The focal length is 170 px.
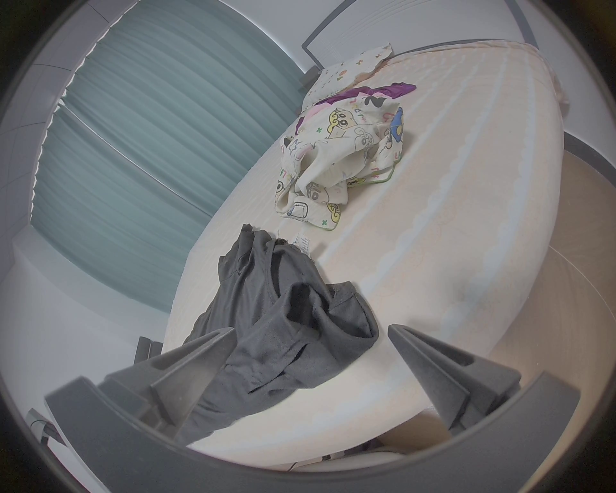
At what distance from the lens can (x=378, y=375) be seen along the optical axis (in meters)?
0.106

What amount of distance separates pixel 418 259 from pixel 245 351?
8.21 inches

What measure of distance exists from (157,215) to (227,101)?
129.6cm

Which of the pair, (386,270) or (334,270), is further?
(334,270)

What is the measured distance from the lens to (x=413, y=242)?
0.470ft

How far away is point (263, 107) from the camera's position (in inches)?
48.64

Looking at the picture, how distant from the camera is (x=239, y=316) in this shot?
259mm

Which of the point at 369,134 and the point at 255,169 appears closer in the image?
the point at 369,134

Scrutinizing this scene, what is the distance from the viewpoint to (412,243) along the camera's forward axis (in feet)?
0.471

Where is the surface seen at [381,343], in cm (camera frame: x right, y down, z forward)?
(6.1, 8.0, 11.9)

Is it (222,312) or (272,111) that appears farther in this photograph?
(272,111)

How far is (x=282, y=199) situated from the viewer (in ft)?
0.774

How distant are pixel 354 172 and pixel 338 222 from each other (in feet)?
0.237

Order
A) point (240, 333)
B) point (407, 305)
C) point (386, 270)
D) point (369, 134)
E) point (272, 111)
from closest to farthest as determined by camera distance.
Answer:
point (407, 305) → point (386, 270) → point (369, 134) → point (240, 333) → point (272, 111)

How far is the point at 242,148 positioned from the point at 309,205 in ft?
5.099

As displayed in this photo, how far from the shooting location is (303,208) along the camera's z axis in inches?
8.71

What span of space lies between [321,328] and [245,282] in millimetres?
207

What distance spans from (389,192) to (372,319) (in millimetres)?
156

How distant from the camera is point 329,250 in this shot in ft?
0.714

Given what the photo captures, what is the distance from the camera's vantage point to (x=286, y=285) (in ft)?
0.731

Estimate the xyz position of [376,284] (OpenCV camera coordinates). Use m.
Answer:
(0.065, 0.036, 0.150)

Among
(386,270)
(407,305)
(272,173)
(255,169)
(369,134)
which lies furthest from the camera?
(255,169)

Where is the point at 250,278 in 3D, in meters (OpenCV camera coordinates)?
(-0.108, 0.060, 0.300)
